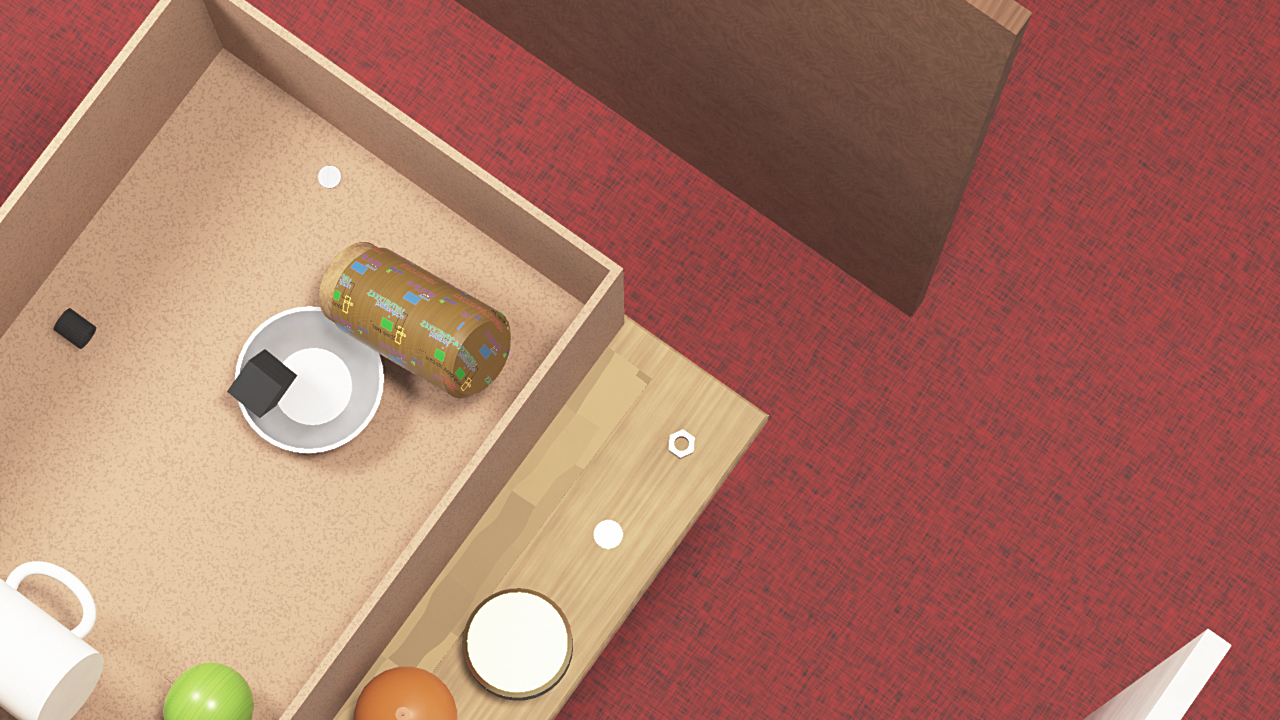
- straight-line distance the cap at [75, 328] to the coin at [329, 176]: 23 centimetres
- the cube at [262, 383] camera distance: 295 centimetres
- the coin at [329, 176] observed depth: 305 centimetres
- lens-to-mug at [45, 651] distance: 283 centimetres
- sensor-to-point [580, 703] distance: 369 centimetres
